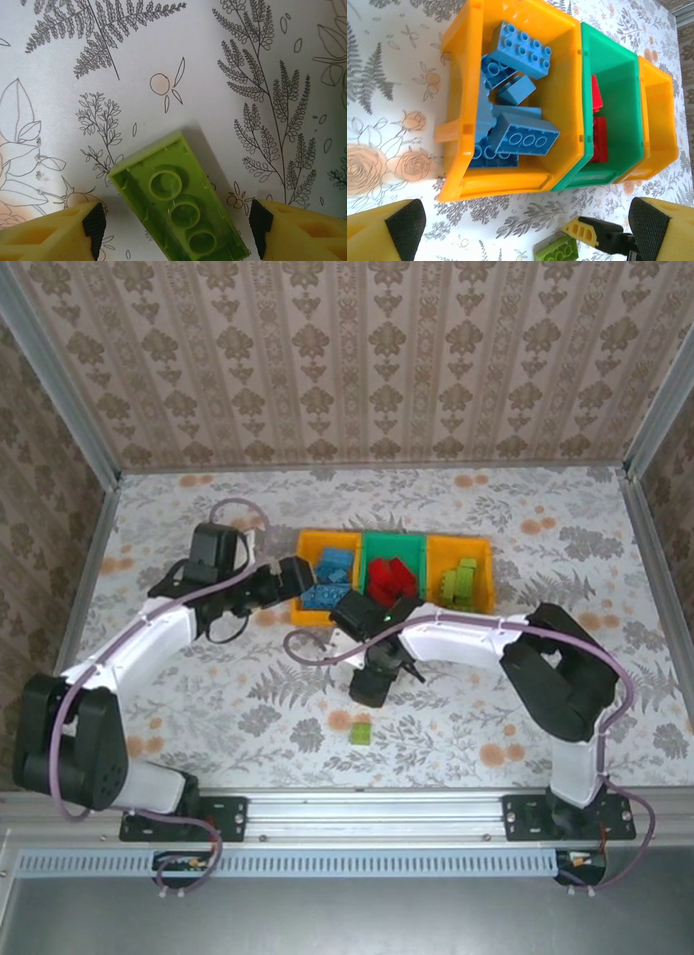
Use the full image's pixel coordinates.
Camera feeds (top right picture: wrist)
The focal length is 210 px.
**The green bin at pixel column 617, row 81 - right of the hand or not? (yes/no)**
Yes.

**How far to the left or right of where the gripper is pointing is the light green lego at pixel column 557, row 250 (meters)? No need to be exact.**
Right by 0.04 meters.

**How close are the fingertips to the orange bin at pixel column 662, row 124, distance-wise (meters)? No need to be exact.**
Roughly 0.36 meters.

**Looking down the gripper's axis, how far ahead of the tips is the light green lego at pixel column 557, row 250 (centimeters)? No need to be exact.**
Roughly 10 centimeters.

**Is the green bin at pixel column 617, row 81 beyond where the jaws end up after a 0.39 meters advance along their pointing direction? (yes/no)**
No.

